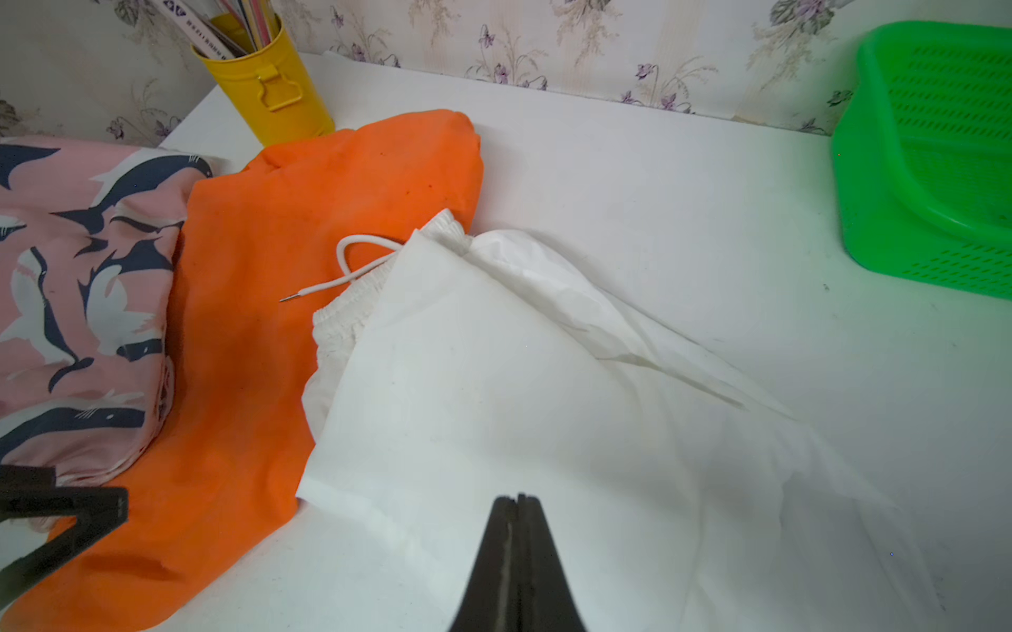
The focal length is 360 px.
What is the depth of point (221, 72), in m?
0.37
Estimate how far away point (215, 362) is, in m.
0.30
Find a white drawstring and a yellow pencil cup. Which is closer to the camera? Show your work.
White drawstring: pixel (349, 240), depth ≈ 34.3 cm
Yellow pencil cup: pixel (265, 82), depth ≈ 38.2 cm
Depths: 34.3 < 38.2
Closer to the camera: white drawstring
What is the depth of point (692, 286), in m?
0.35
